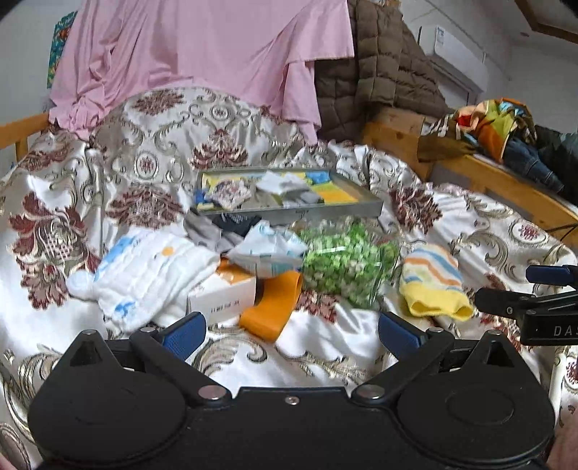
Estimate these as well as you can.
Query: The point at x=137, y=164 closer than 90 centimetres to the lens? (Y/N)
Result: Y.
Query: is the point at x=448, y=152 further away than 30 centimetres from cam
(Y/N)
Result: Y.
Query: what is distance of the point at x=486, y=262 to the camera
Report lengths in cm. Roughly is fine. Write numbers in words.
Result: Forty centimetres.
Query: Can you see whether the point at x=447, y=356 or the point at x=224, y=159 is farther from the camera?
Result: The point at x=224, y=159.
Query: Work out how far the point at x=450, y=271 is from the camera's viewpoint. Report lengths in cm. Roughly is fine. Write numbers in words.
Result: Thirty-seven centimetres.
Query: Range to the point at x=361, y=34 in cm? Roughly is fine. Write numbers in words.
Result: Seventy-three centimetres.
